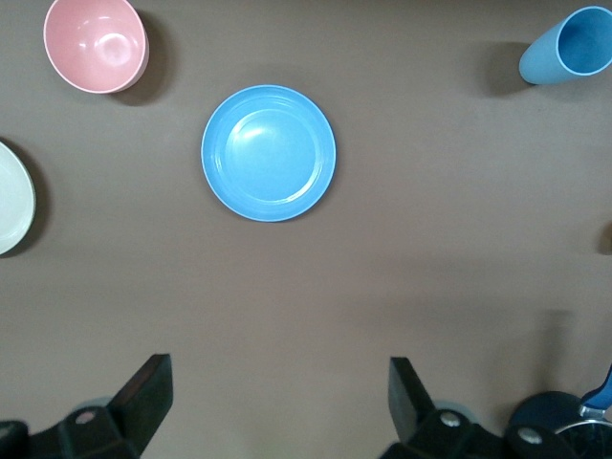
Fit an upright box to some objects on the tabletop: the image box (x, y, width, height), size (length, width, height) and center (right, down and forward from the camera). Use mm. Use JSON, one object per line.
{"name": "blue plate", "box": [202, 85, 134, 137], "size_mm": [195, 195, 17], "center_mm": [-56, -114, 562]}

